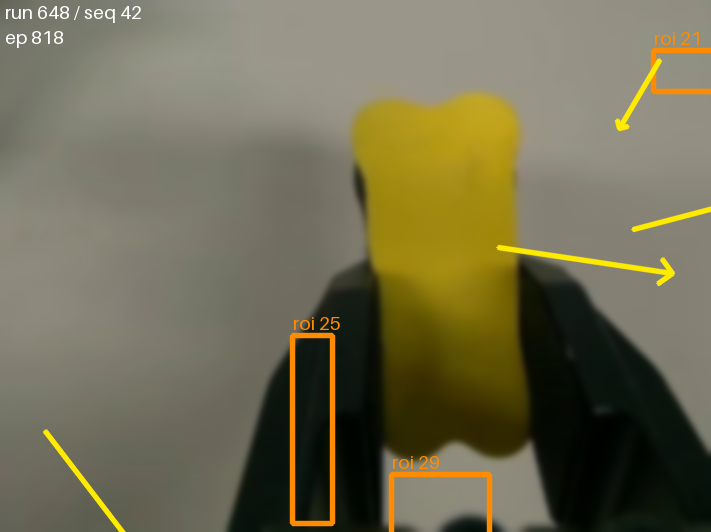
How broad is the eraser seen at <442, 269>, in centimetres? 2.4 centimeters
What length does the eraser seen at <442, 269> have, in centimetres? 6.2 centimeters
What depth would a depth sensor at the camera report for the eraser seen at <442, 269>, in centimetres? 8.7 centimeters
